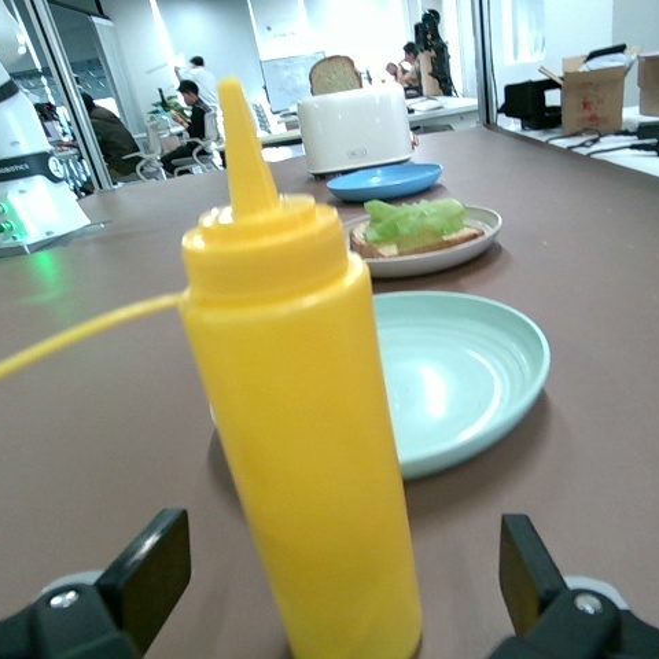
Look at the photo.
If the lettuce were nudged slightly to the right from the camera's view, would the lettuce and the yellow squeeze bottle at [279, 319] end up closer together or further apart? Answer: Further apart.
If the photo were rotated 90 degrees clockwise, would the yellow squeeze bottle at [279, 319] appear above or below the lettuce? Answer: Above.
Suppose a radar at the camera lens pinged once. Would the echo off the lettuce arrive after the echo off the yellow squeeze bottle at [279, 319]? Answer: Yes.
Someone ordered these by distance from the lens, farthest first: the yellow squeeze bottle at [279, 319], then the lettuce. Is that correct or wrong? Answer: Wrong.
